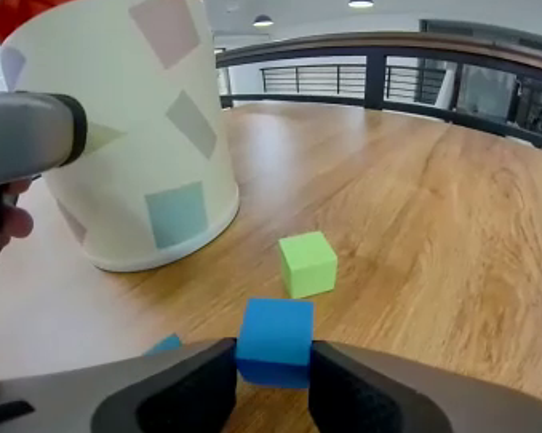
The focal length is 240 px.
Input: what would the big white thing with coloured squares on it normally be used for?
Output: it looks like a bin or basket, normally used for holding things.
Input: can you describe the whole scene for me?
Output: a gripper is holding a blue cube above a wood-grain surface, with a light green cube just beyond it and part of another blue piece at the lower left. a large white container with coloured squares stands on the left, next to a grey and black device with someone's fingers near it. in the background there's a dark railing and a bright indoor space with ceiling lights.
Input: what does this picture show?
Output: it's a close-up view of a gripper with a small cube between its black fingers, over a wooden surface with another cube and a big pale container on it.
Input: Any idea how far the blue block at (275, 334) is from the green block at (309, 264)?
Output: 54 millimeters
